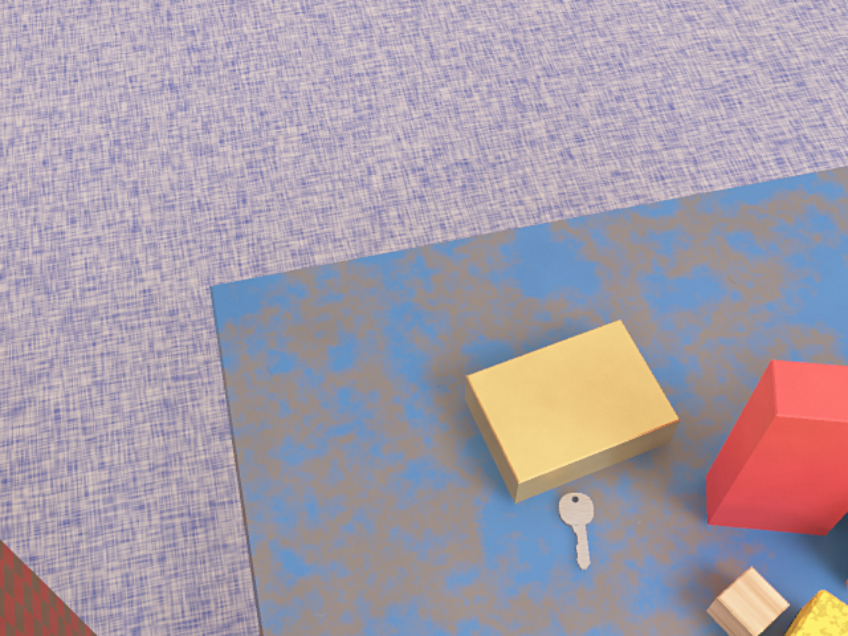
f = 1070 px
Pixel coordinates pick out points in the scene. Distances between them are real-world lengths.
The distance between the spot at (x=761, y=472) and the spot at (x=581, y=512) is 108 millimetres.
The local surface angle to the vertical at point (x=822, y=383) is 90°.
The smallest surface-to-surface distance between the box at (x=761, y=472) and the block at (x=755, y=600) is 30 millimetres.
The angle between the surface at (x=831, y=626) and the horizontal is 0°.
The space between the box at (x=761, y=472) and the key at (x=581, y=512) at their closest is 63 millimetres.
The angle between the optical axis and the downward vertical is 31°.
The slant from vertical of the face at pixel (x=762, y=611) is 90°.
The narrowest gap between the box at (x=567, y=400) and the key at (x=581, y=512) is 7 millimetres.
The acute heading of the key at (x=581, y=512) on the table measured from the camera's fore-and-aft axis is 2°.
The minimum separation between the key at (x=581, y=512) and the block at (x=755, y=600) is 65 millimetres.
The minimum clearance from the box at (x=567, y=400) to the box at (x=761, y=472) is 28 millimetres.
